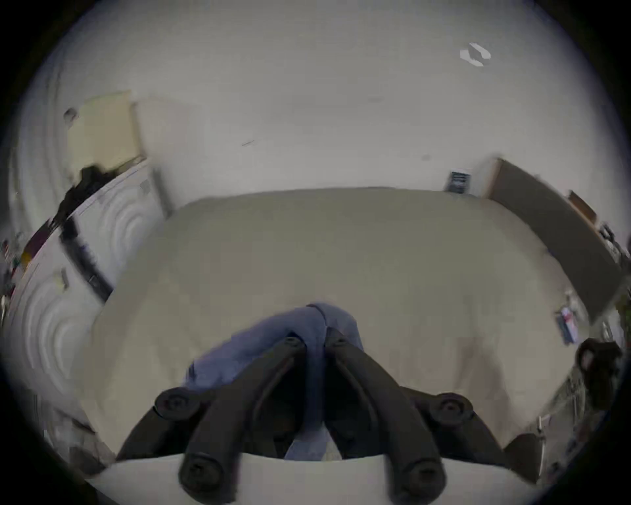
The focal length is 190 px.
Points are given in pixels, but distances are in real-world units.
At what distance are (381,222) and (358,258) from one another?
241 mm

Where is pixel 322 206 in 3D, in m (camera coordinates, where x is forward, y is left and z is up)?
(0.800, -0.028, 0.206)

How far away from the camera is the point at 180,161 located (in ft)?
2.712

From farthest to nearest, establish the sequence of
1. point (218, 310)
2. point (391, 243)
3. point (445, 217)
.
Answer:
1. point (445, 217)
2. point (391, 243)
3. point (218, 310)

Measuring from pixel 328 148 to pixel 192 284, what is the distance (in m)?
0.856

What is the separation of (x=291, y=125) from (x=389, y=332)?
94.5 cm

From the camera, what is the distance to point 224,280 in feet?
1.567

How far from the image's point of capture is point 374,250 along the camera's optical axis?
1.791ft

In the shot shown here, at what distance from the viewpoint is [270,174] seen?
0.936 meters

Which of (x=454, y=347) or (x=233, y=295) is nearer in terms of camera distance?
(x=454, y=347)

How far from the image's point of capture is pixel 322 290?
17.42 inches

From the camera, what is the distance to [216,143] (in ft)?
2.608

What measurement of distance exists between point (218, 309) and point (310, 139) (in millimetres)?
852

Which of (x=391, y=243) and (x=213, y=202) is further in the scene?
(x=213, y=202)

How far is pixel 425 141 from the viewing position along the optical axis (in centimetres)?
80.8

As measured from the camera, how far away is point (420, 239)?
57.6 cm

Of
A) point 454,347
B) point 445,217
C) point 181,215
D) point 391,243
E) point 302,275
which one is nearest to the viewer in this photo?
point 454,347

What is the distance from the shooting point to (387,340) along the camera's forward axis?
0.334m

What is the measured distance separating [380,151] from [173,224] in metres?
1.163

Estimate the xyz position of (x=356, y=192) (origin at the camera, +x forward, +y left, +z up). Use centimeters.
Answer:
(92.3, -21.3, 31.6)

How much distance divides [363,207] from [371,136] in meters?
0.412

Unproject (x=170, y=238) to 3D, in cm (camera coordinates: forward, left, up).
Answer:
(68.1, 66.3, 6.7)
